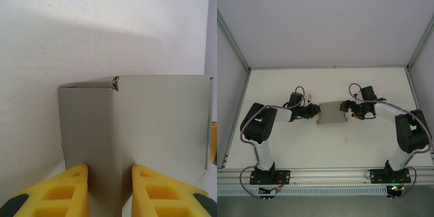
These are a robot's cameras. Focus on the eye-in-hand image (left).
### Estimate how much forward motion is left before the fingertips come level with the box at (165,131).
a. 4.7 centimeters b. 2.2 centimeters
b

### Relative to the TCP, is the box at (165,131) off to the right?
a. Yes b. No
a

